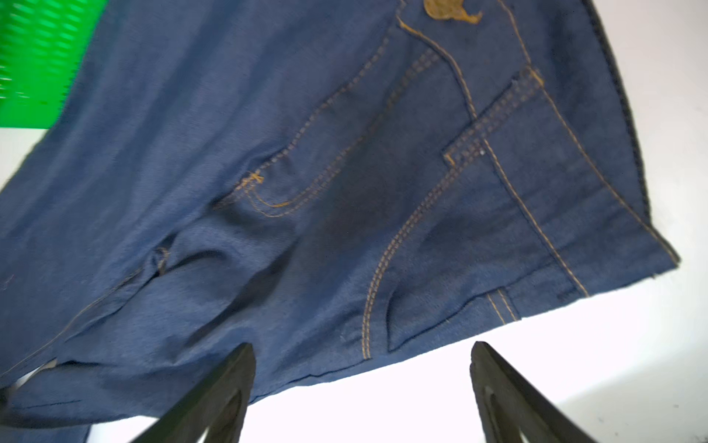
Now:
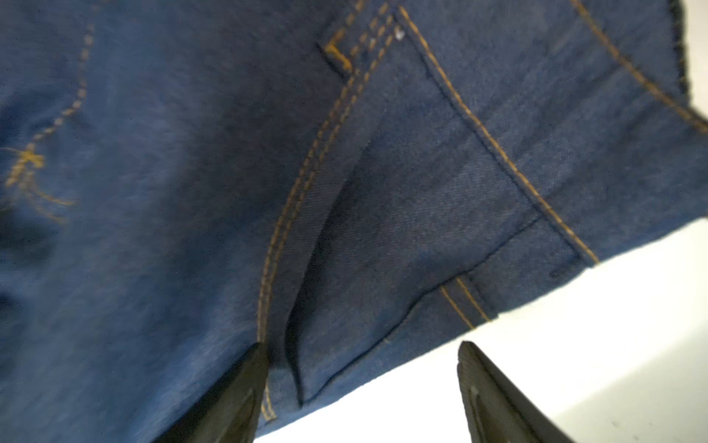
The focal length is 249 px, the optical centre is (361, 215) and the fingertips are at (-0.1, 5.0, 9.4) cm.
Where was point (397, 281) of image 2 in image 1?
[461, 284]
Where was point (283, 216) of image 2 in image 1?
[399, 234]
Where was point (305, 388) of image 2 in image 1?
[391, 342]
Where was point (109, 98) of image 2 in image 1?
[311, 156]
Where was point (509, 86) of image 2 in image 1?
[541, 184]
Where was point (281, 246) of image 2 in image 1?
[393, 251]
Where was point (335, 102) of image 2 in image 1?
[441, 180]
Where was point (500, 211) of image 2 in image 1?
[529, 253]
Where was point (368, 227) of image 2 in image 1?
[447, 249]
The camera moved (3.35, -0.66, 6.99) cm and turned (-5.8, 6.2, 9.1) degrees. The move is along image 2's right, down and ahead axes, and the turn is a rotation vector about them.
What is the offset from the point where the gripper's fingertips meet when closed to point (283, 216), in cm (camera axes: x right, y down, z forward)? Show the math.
Match in image 1: (399, 234)
Lens distortion: small
Without the rotation = (399, 234) rotated by (5.8, -6.2, -9.1) degrees = (372, 205)
Parallax in x = 372 - 283 = 89 px
Pixels from centre = 372 - 361 = 11 px
Depth = (focal length * move right - pixels from centre * move ahead) / parallax = (249 * 3.35 - 11 * 6.99) / 89 = (834.15 - 76.89) / 89 = 757.26 / 89 = 8.5 cm
Right of the camera = (x - centre x) * depth / focal length = (283 - 361) * 8.5 / 249 = -2.7 cm
Down from the camera = (y - centre y) * depth / focal length = (216 - 215) * 8.5 / 249 = 0.0 cm
From the fingertips = (right, down, depth) - fingertips = (-2.7, 0.0, 8.5) - (-0.1, 5.0, 9.4) = (-2.6, -5.0, -0.9) cm
Between the fingers? no
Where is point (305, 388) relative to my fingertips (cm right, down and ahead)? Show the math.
Match in image 1: (391, 342)
Lens distortion: small
Without the rotation = (391, 342) rotated by (5.8, -6.2, -9.1) degrees = (380, 307)
Parallax in y = 307 - 388 = -81 px
Pixels from centre = 307 - 215 = 92 px
Depth = (focal length * move down - pixels from centre * move ahead) / parallax = (249 * (-0.66) - 92 * 6.99) / (-81) = (-164.34 - 643.08) / (-81) = -807.42 / (-81) = 10.0 cm
Right of the camera: about -2.3 cm
Down from the camera: about 6.5 cm
From the fingertips = (right, down, depth) - fingertips = (-2.3, 6.5, 10.0) - (-0.1, 5.0, 9.4) = (-2.2, 1.5, 0.6) cm
Between the fingers? maybe
